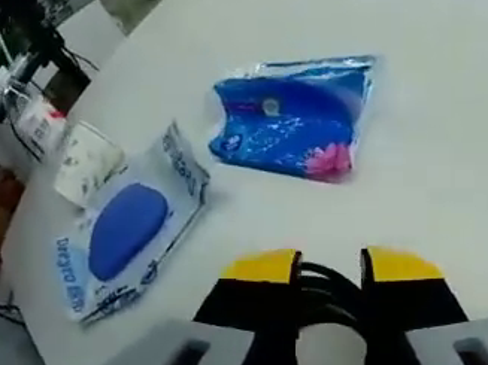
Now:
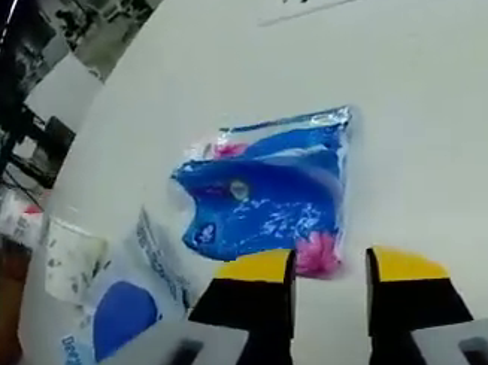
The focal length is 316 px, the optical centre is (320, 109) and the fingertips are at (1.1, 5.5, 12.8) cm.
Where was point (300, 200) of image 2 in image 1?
[324, 118]
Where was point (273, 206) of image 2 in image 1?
[299, 122]
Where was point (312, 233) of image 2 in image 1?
[330, 144]
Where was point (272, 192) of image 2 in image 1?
[300, 110]
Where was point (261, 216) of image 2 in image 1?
[287, 130]
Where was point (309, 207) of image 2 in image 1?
[332, 124]
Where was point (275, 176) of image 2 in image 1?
[305, 95]
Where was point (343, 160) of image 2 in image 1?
[367, 91]
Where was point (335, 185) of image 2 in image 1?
[357, 104]
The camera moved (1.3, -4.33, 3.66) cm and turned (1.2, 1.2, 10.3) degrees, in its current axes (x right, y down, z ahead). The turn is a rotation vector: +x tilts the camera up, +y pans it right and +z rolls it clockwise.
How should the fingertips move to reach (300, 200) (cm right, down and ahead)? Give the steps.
Same point in image 1: (324, 118)
Lens distortion: small
Without the rotation = (324, 118) rotated by (-1.2, -1.2, -10.3) degrees = (320, 124)
Shift in y = 124 - 200 = -76 px
Pixels from centre = 124 - 109 = 15 px
Depth = (focal length * move down - pixels from centre * move ahead) / shift = (316 * (-4.33) - 15 * 3.66) / (-76) = (-1368.28 - 54.9) / (-76) = -1423.18 / (-76) = 18.7 cm
Right of the camera ≈ -1.2 cm
Down from the camera ≈ 5.6 cm
From the fingertips = (right, down, depth) - fingertips = (-1.2, 5.6, 18.7) - (1.1, 5.5, 12.8) = (-2.3, 0.1, 5.9) cm
Between the fingers? no
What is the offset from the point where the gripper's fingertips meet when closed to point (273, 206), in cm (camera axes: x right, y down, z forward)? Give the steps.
Same point in image 1: (299, 122)
Lens distortion: small
Without the rotation = (299, 122) rotated by (-1.2, -1.2, -10.3) degrees = (296, 133)
Shift in y = 133 - 206 = -73 px
Pixels from centre = 133 - 109 = 24 px
Depth = (focal length * move down - pixels from centre * move ahead) / shift = (316 * (-4.33) - 24 * 3.66) / (-73) = (-1368.28 - 87.84) / (-73) = -1456.12 / (-73) = 19.9 cm
Right of the camera ≈ -3.1 cm
Down from the camera ≈ 6.4 cm
From the fingertips = (right, down, depth) - fingertips = (-3.1, 6.4, 19.9) - (1.1, 5.5, 12.8) = (-4.2, 0.9, 7.1) cm
Between the fingers? no
